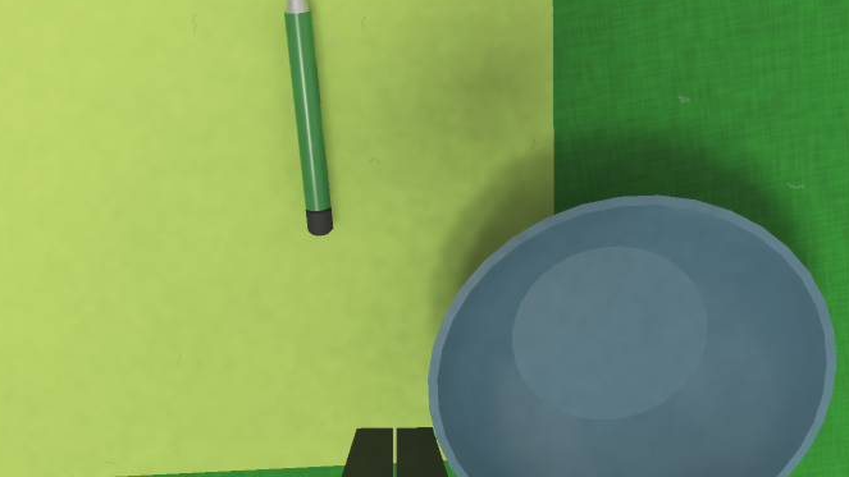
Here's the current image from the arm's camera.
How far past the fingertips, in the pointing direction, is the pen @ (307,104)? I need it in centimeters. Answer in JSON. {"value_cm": 11.9}
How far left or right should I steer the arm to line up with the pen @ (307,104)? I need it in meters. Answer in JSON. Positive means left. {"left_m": 0.027}
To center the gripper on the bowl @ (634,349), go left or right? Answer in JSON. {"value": "right"}
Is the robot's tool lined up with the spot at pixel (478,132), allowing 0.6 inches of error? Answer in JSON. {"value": false}
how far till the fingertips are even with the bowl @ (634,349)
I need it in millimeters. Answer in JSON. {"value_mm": 117}
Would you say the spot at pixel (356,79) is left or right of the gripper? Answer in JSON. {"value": "left"}
